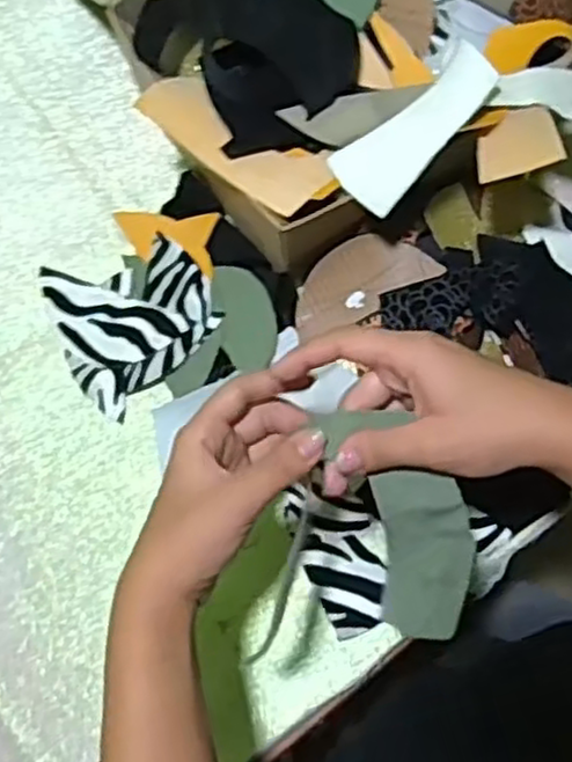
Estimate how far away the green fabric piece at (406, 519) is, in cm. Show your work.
Edge pixels: (364, 411), (447, 640)
Real span ≈ 11.9 cm
Span in pixels = √((447 - 364)² + (640 - 411)²) = 244 px
Focal length ≈ 830 px
Distance = focal length × real span / span in pixels = 830 × 11.9 / 244 = 40.5 cm
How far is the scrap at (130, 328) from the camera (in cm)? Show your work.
Edge pixels: (58, 270), (112, 422)
Real span ≈ 11.5 cm
Span in pixels = √((112 - 58)² + (422 - 270)²) = 161 px
Distance = focal length × real span / span in pixels = 830 × 11.5 / 161 = 59.3 cm
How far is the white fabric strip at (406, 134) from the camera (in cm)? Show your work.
Edge pixels: (347, 194), (485, 57)
Real span ≈ 11.9 cm
Span in pixels = √((485 - 347)² + (194 - 57)²) = 194 px
Distance = focal length × real span / span in pixels = 830 × 11.9 / 194 = 50.9 cm
